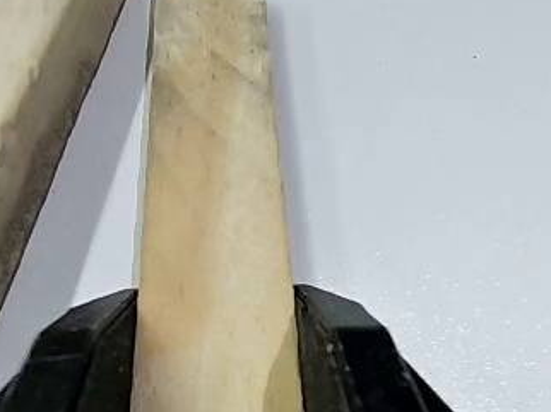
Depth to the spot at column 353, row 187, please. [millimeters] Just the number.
129
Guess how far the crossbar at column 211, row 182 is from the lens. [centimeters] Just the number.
11.0
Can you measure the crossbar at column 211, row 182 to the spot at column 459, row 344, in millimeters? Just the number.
60
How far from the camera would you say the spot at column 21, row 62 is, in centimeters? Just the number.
11.4
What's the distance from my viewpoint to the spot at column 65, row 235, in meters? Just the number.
0.117
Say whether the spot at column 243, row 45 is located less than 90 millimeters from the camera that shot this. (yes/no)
no
